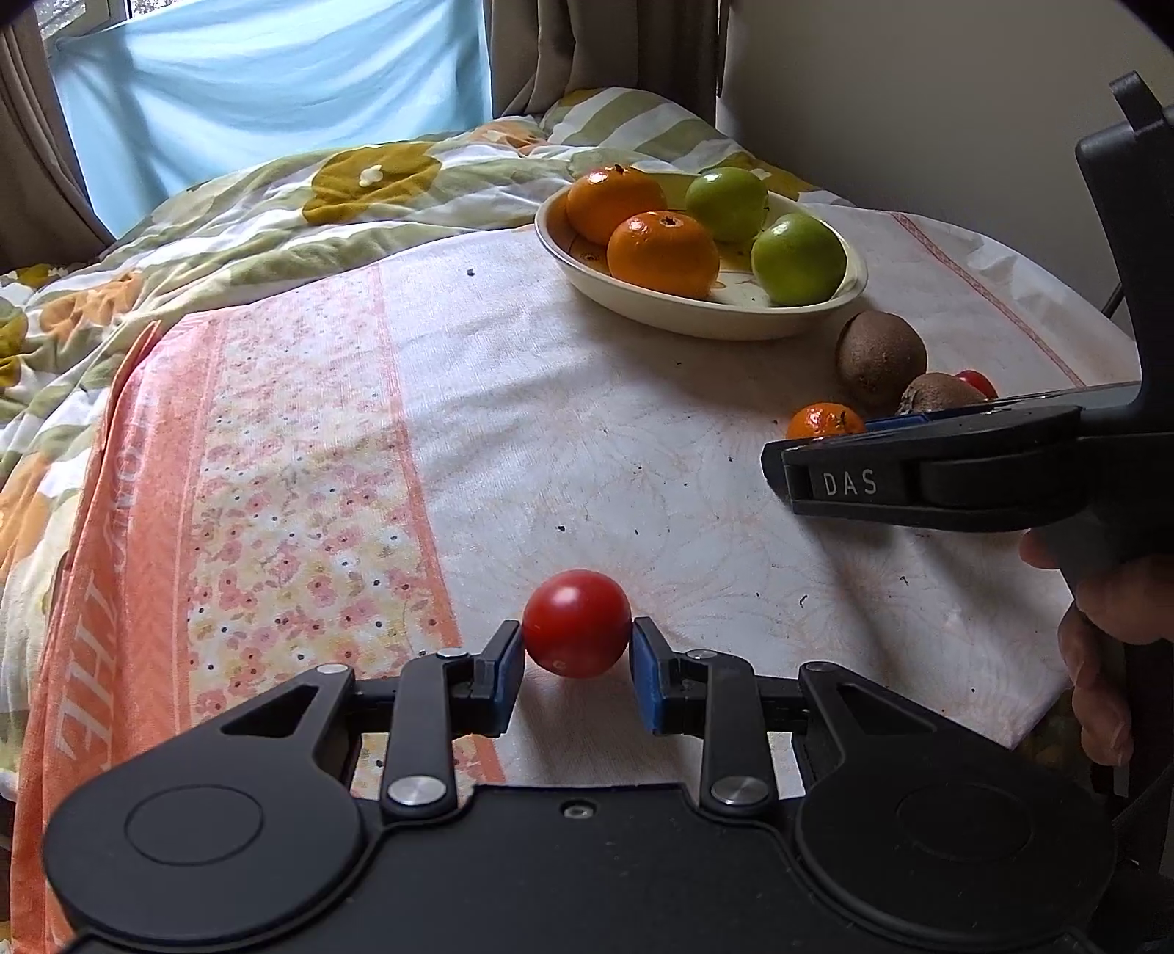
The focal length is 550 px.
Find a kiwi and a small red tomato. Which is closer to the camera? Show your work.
Kiwi: pixel (931, 392), depth ~ 19.9 cm
Small red tomato: pixel (577, 621), depth ~ 13.9 cm
Depths: 13.9 < 19.9
Closer: small red tomato
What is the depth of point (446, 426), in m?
0.232
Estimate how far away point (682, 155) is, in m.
0.921
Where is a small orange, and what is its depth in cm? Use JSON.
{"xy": [605, 197], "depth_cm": 28.6}
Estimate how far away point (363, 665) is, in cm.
16.8
